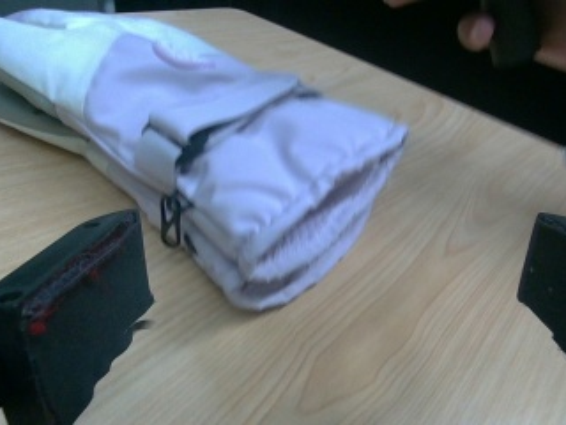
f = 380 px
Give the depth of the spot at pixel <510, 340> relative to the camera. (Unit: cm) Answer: About 17.3 centimetres from the camera.
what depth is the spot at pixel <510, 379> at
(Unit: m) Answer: Estimated at 0.157 metres.
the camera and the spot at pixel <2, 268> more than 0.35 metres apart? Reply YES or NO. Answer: NO.
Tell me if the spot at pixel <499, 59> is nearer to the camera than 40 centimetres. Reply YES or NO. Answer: YES.
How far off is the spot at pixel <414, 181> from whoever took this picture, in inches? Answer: Approximately 10.6 inches.
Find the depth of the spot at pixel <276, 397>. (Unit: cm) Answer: Close to 13.8 centimetres.
